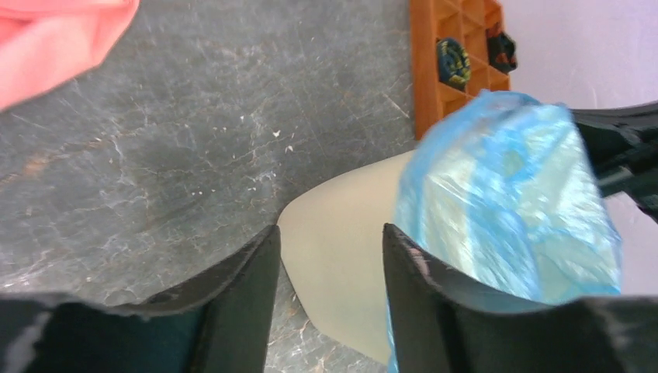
how far is the hand from the trash bag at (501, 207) at the finger tips
Report lengths in centimetres. Format: JSON
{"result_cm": 9.8}
